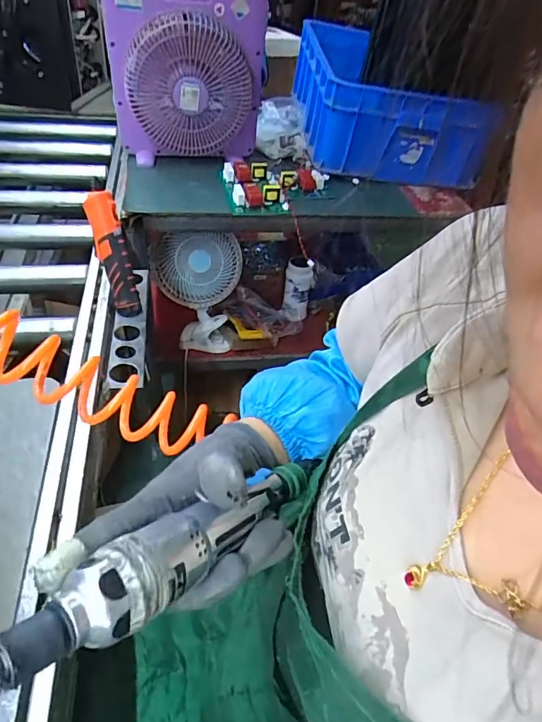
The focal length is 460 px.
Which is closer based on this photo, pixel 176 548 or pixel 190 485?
pixel 176 548

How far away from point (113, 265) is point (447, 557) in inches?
25.34

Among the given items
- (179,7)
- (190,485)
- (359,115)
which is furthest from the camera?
(359,115)

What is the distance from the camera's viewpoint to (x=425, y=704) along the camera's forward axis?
7.99 inches

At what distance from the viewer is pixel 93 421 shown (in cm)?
40.7

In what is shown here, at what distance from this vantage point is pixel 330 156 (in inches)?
42.96

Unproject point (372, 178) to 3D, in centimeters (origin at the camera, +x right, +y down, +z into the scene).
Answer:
(23.7, -42.7, 108.0)

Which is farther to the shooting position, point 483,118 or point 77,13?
point 77,13

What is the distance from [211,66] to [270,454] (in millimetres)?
860

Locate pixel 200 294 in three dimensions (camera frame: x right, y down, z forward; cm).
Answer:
(-16.8, -15.9, 110.2)

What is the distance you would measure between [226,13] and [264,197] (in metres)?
0.340

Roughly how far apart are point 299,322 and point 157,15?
731 millimetres

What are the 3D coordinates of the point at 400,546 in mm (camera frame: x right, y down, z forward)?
(67, 96, 239)

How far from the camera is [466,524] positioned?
0.215 metres

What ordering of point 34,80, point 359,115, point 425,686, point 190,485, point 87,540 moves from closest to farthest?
point 425,686 → point 87,540 → point 190,485 → point 359,115 → point 34,80

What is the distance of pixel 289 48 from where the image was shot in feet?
6.131

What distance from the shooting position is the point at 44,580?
0.214 m

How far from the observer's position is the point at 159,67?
88.8 centimetres

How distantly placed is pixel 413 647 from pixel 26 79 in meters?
1.461

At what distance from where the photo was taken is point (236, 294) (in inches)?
47.51

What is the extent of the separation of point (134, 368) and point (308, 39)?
1.136 m

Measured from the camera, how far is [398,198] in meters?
1.102

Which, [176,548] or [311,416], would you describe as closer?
[176,548]
